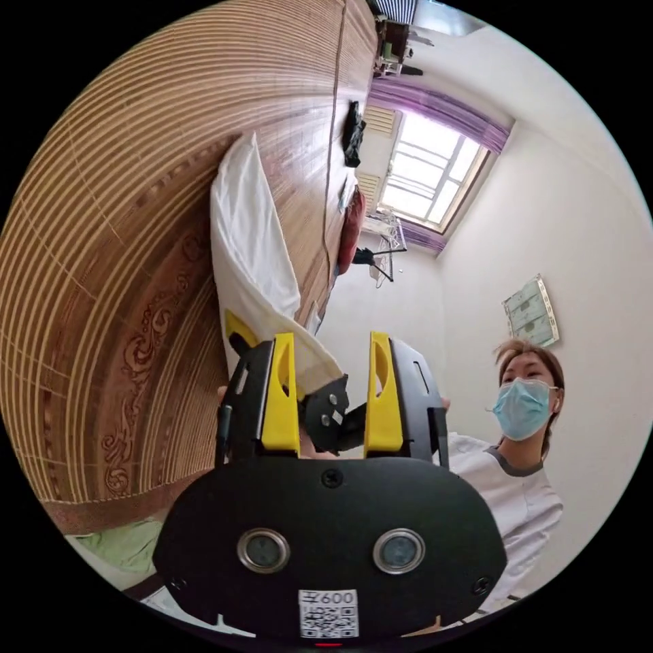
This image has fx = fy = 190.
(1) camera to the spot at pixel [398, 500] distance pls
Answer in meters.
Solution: 0.041 m from the camera.
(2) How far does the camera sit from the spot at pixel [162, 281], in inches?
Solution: Approximately 8.5 in.
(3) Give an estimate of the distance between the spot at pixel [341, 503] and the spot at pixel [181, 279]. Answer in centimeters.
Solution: Roughly 35.3 cm.
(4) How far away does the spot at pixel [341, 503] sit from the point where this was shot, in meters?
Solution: Roughly 0.041 m.
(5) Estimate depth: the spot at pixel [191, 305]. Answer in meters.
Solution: Around 0.289 m.
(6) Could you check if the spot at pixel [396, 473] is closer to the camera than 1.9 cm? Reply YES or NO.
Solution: NO
